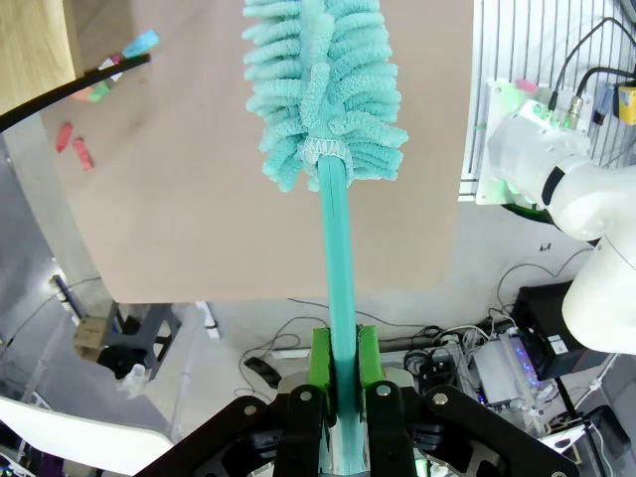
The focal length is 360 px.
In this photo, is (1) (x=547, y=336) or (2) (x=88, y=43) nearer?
(2) (x=88, y=43)

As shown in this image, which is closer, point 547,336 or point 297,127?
point 297,127

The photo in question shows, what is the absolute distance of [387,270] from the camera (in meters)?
0.57

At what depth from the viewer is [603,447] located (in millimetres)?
1494

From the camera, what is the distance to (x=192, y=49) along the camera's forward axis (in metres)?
0.36

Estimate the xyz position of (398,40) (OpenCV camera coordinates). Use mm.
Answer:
(84, -248, 363)

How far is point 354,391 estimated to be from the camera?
0.13 meters

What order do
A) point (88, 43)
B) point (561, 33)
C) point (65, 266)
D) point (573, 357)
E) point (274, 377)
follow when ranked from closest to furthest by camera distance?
point (88, 43) < point (561, 33) < point (573, 357) < point (65, 266) < point (274, 377)

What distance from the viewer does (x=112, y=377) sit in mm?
2297

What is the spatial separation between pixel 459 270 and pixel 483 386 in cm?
77.3

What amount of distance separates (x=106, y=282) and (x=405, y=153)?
546mm

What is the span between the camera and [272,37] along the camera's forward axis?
128 millimetres

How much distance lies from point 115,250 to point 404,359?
174.2cm

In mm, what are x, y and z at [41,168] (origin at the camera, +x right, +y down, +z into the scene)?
(-1360, -405, 1298)

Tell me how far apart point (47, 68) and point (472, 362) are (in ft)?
7.77

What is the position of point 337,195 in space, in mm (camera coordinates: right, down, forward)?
(4, -20, 125)

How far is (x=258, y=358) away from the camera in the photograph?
2136mm

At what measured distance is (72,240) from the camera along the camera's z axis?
5.139 ft

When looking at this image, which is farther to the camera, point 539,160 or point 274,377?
point 274,377

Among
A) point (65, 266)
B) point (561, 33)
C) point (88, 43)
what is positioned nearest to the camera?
point (88, 43)

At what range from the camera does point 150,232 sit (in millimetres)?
508

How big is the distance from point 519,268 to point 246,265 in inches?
66.32

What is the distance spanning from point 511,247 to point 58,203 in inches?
90.52
